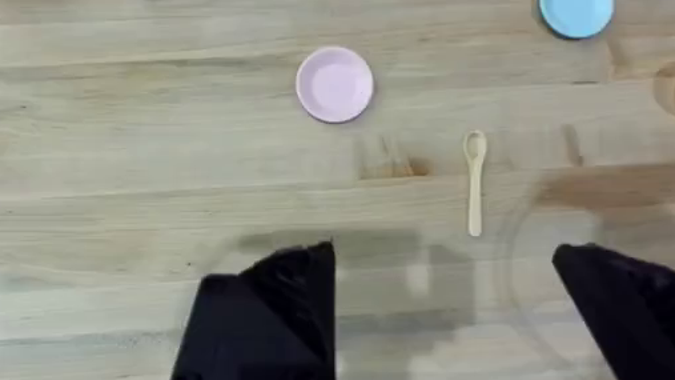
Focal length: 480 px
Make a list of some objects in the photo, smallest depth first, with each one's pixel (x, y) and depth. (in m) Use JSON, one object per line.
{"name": "pink plate", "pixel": [334, 84], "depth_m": 0.502}
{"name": "wooden spoon", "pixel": [475, 143], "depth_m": 0.508}

